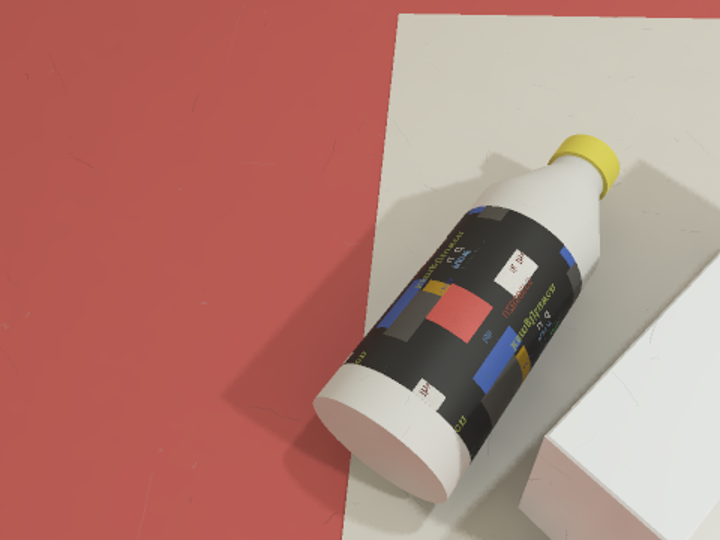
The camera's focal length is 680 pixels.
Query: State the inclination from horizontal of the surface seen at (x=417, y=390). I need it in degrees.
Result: 12
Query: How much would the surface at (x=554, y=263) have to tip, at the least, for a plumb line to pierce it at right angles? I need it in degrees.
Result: 39
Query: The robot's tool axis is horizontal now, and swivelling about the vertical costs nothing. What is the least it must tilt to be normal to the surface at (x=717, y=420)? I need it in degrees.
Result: 90
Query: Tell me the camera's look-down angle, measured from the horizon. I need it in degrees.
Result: 55
